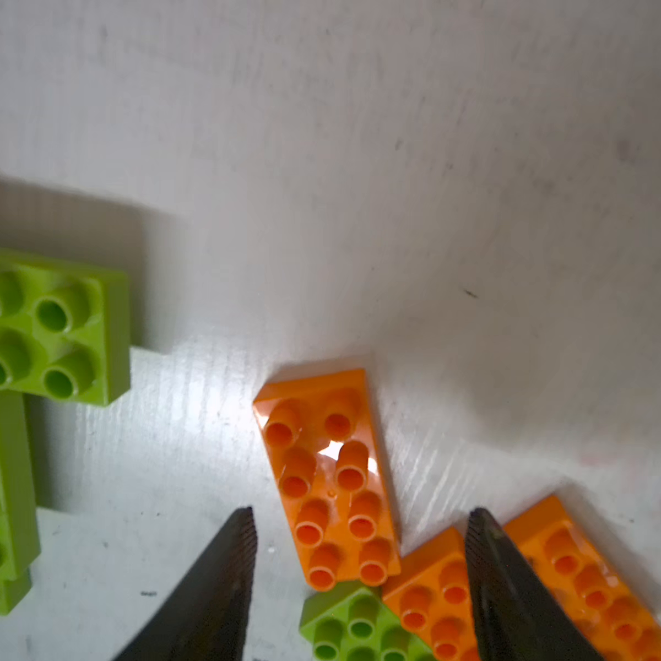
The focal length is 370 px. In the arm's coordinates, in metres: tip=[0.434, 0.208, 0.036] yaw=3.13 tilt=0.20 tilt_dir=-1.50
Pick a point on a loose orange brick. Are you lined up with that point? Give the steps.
Loose orange brick: at (328, 475)
Going straight down, the gripper lands at: (358, 497)
Gap right in the picture ≈ -0.009 m
Gap up in the picture ≈ 0.005 m
Picture right, in the arm's axes = (cos(yaw), sin(yaw)) = (cos(3.13), sin(3.13)) = (-1.000, 0.012)
Picture up, in the arm's axes = (-sin(yaw), cos(yaw)) = (-0.012, -1.000)
Move = gap right × picture right + gap up × picture up = -0.009 × (-1.000, 0.012) + 0.005 × (-0.012, -1.000) = (0.009, -0.005) m
New position = tip + move = (0.434, 0.208) + (0.009, -0.005) = (0.443, 0.203) m
Distance to move = √(0.009² + (-0.005)²) = 0.010 m
Lined up (within 0.02 m)? 0.010 < 0.02, so yes
